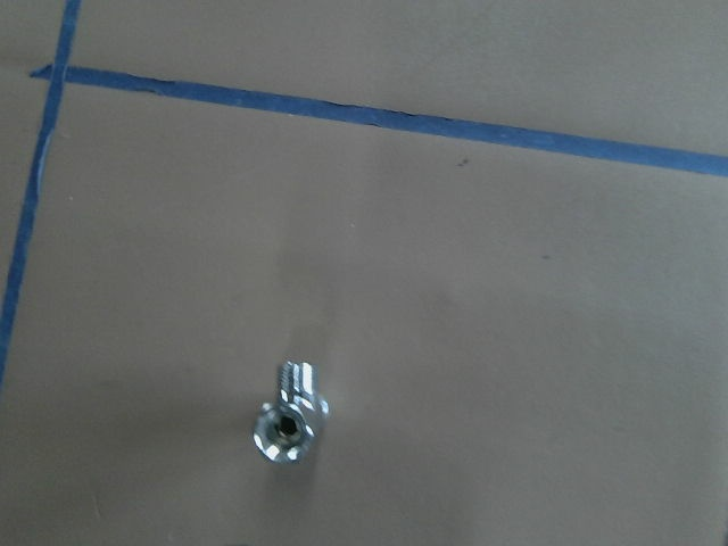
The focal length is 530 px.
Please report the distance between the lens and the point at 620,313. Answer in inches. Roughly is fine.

~11 inches

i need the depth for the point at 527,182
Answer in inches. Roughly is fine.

~11 inches

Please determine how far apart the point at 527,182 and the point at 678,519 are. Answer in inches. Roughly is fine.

~7 inches

